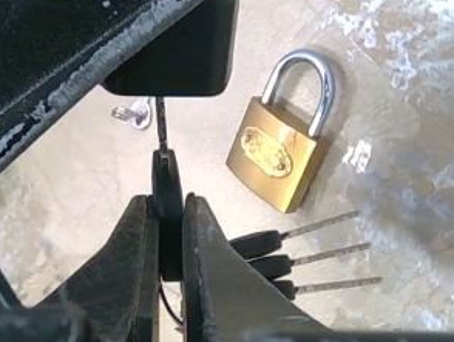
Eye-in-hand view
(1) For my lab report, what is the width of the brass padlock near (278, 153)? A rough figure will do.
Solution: 0.03 m, roughly.
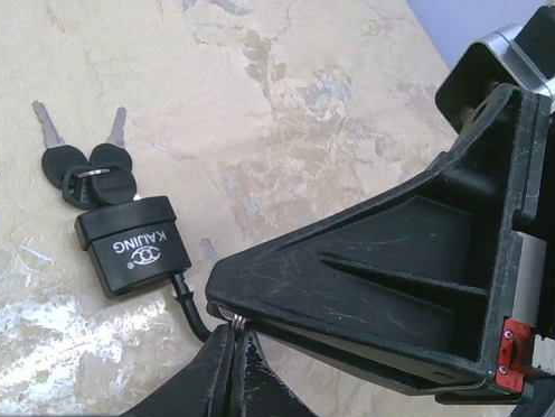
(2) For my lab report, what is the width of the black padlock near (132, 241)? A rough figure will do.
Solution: 0.05 m, roughly.
